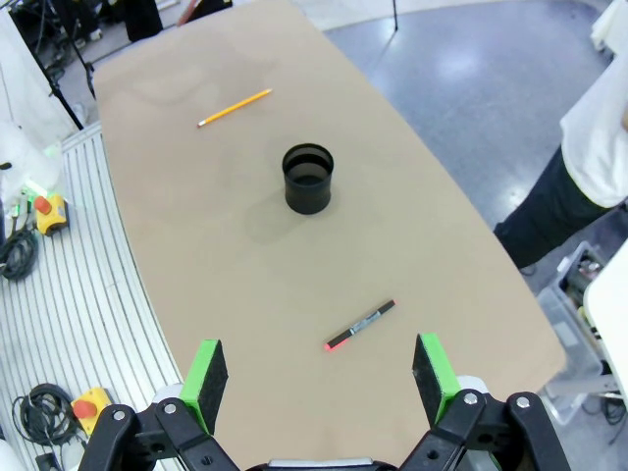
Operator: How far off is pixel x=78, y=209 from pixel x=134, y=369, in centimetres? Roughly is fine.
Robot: 45
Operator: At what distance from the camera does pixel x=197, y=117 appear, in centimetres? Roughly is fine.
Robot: 71
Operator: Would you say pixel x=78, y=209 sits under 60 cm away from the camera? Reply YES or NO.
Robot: NO.
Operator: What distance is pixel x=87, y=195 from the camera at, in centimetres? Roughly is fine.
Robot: 80
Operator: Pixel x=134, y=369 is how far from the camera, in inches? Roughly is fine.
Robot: 26
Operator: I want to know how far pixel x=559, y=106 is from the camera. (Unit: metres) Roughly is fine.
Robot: 2.05
